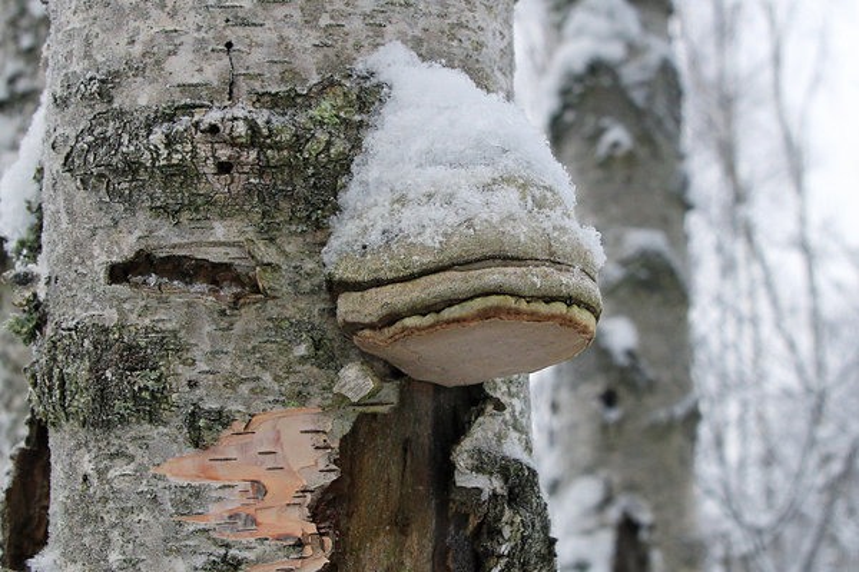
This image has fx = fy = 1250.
the depth at the tinder fungus cap at (458, 236), in inches? Round it.
23 inches

Checking: how far is the surface at (271, 479) from my camera right now, in inches? Round it.
25 inches

Would the surface at (413, 115) be more than 16 inches from the camera in this shot? True or false?
true

